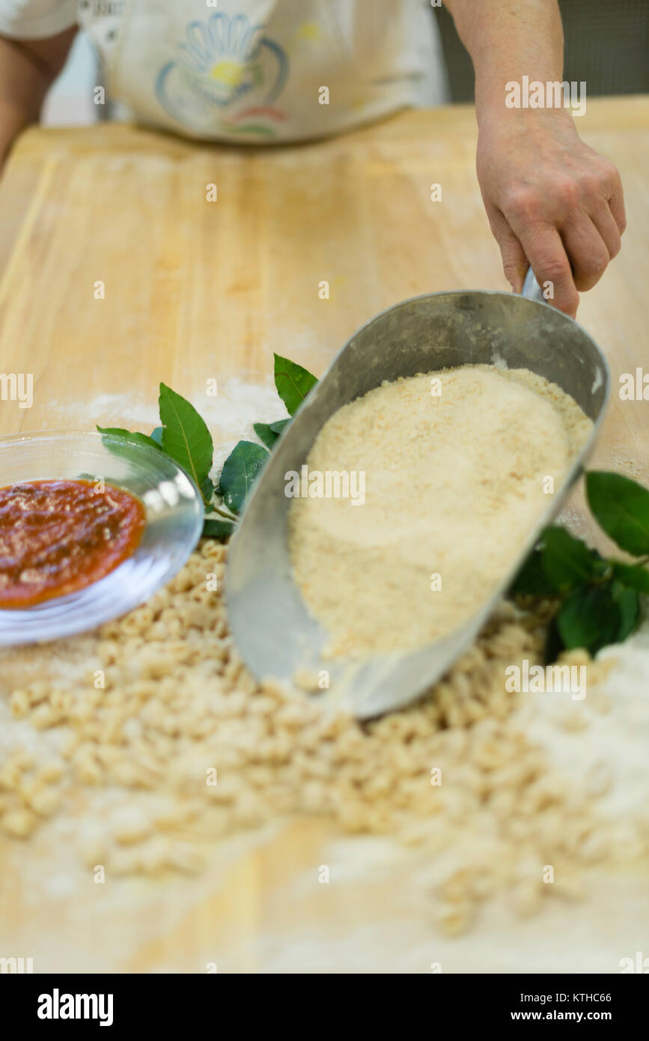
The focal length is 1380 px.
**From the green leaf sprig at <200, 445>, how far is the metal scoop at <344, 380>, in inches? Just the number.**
3.3

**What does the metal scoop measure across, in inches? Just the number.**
5.2

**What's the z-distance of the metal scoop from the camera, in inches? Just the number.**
27.8

